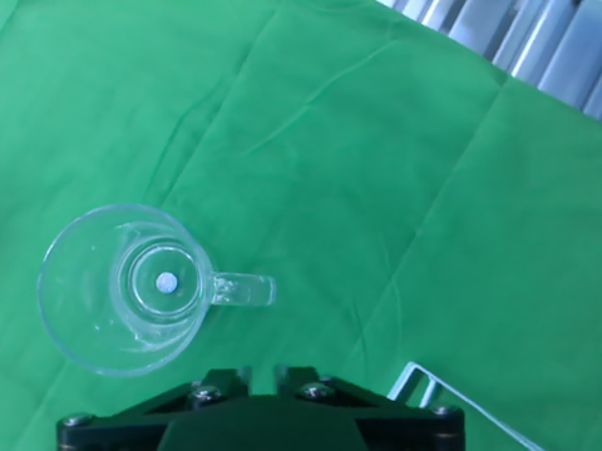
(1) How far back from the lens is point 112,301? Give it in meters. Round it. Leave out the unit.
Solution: 0.42
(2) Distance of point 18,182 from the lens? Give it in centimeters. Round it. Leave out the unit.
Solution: 42
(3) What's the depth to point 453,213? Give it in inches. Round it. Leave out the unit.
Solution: 17
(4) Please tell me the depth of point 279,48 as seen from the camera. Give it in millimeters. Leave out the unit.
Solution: 437
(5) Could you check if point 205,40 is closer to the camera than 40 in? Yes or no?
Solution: Yes
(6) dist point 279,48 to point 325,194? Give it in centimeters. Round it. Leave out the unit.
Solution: 12
